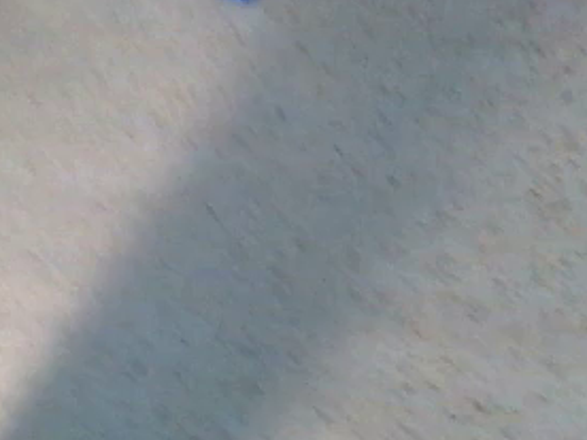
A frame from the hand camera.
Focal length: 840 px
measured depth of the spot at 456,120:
0.36 m
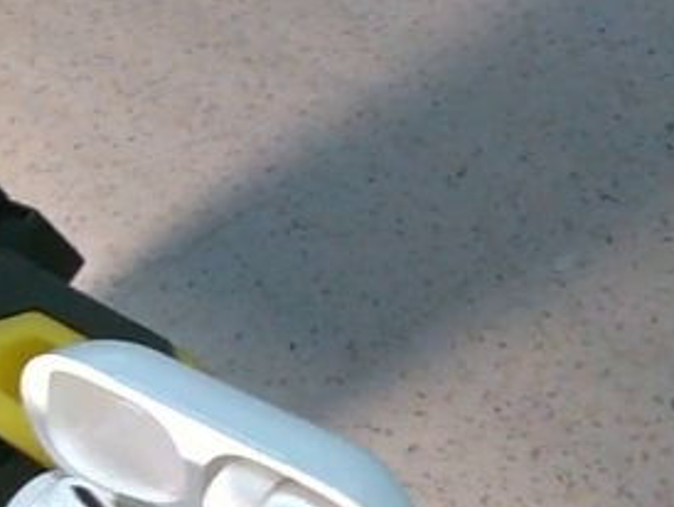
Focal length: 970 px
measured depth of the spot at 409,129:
0.45 m
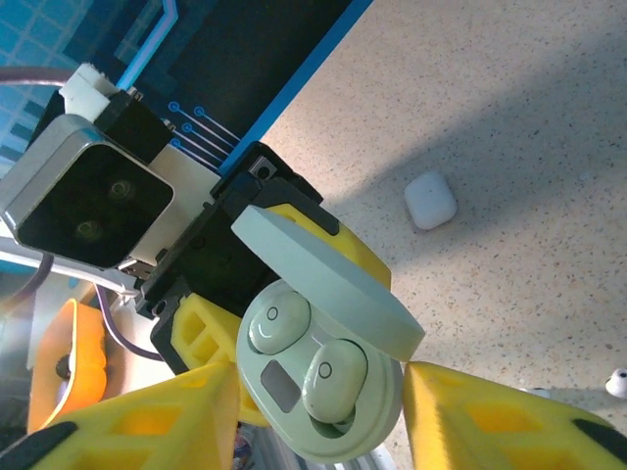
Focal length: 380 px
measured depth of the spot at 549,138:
0.35 m
